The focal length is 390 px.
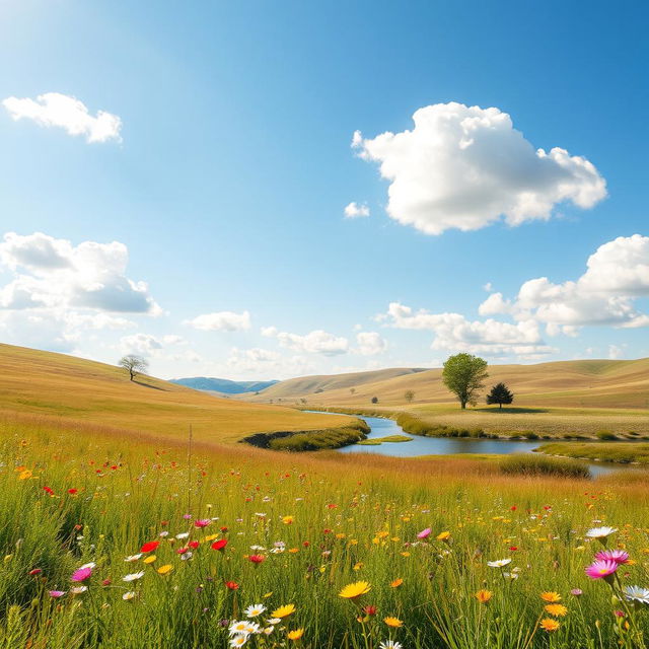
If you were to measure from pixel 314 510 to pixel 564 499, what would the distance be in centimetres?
745

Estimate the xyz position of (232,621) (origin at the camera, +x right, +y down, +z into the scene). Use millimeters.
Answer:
(-472, 1524, 2023)

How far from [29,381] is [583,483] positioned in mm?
75319

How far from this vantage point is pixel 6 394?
46438 mm

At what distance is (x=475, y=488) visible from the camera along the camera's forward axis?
11.0 m

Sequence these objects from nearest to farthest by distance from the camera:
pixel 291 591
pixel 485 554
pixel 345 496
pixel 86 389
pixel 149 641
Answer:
pixel 149 641 → pixel 291 591 → pixel 485 554 → pixel 345 496 → pixel 86 389

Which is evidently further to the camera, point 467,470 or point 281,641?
point 467,470

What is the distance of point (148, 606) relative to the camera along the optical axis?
2.10 metres

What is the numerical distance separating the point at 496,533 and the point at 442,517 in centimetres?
113

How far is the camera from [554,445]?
43531 millimetres

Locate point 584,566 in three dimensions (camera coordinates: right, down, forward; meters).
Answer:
(2.10, 1.95, 3.18)

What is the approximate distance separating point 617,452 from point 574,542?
4161 cm

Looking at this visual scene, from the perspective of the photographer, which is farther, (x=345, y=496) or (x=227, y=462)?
(x=227, y=462)

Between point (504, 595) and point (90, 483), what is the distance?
574 cm

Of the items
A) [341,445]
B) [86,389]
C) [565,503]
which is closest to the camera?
[565,503]

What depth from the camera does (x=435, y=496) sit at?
905cm

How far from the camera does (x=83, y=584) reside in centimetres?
209

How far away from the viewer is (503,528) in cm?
535

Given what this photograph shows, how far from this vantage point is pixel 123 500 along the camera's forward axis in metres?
4.84

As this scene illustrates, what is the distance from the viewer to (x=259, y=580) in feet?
8.27

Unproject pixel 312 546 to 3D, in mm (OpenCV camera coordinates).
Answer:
(-103, 1956, 3477)

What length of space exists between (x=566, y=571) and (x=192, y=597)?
2628mm

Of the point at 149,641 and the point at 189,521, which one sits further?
the point at 189,521
